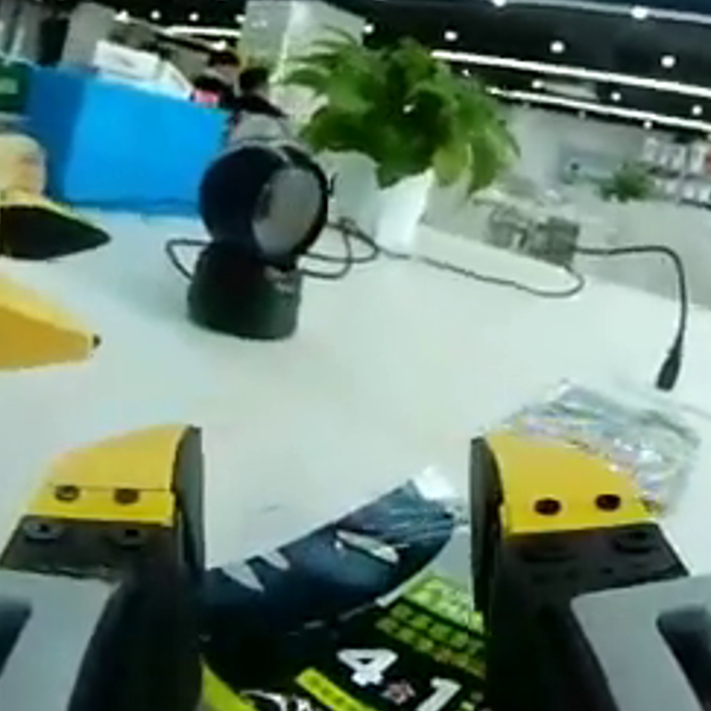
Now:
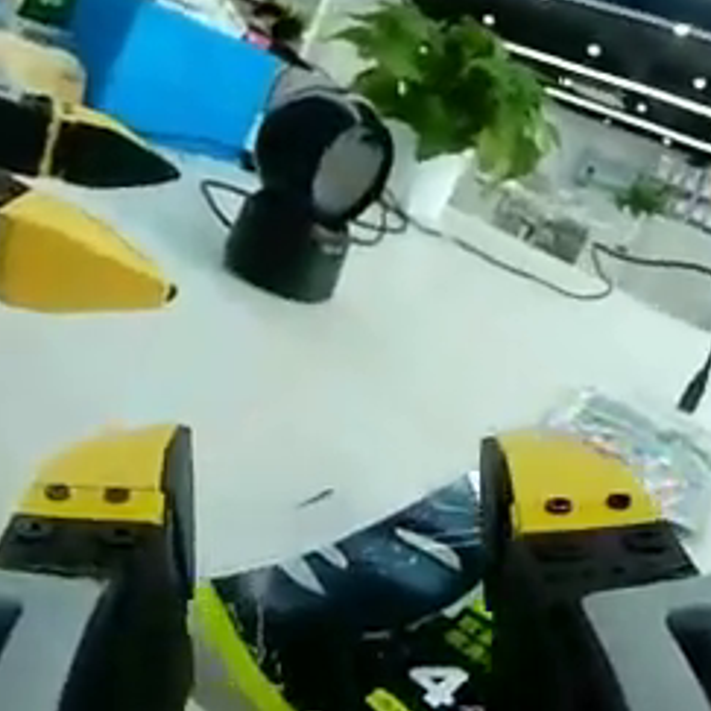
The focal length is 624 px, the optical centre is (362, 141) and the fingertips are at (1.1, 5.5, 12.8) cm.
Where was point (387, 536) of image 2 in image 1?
[329, 539]
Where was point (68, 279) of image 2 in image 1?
[10, 344]
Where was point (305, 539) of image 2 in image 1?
[250, 546]
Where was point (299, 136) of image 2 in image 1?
[236, 186]
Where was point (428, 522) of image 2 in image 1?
[372, 524]
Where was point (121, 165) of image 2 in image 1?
[56, 237]
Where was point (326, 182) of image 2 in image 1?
[266, 226]
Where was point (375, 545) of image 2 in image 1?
[317, 548]
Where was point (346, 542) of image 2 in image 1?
[289, 547]
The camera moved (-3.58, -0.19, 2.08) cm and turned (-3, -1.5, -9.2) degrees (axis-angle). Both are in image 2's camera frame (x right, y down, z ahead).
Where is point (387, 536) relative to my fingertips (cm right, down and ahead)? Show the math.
Same point in image 1: (329, 539)
Lens distortion: too large to triangulate
Estimated depth ≈ 17.2 cm
Right of the camera ≈ 0.8 cm
Down from the camera ≈ 12.8 cm
From the fingertips = (right, down, depth) − fingertips = (0.8, 12.8, 17.2) − (1.1, 5.5, 12.8) = (-0.3, 7.3, 4.4) cm
Between the fingers? no
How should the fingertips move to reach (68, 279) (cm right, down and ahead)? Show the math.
Same point in image 1: (10, 344)
Lens distortion: too large to triangulate
Estimated depth ≈ 14.3 cm
Right of the camera ≈ -7.5 cm
Down from the camera ≈ 3.5 cm
From the fingertips = (right, down, depth) − fingertips = (-7.5, 3.5, 14.3) − (1.1, 5.5, 12.8) = (-8.6, -2.0, 1.5) cm
Between the fingers? no
